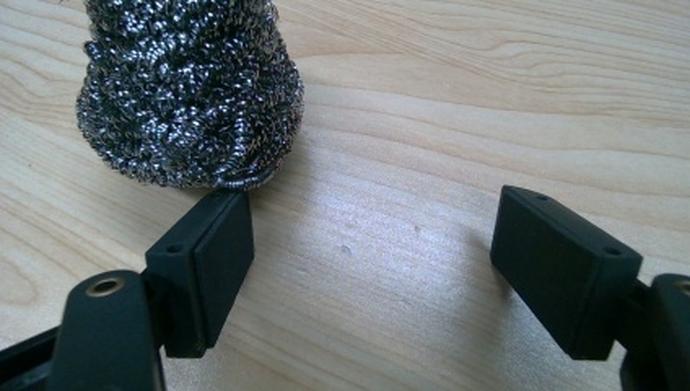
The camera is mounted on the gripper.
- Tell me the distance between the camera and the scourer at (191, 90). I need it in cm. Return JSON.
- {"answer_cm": 7.6}
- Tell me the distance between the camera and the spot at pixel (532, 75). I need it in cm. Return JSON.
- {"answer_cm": 14.5}
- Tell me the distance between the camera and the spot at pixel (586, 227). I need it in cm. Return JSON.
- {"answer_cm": 7.0}
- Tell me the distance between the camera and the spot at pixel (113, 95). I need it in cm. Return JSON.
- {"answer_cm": 7.9}
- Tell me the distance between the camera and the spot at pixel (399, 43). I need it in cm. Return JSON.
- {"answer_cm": 15.2}
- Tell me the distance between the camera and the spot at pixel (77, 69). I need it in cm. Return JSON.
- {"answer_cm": 14.1}
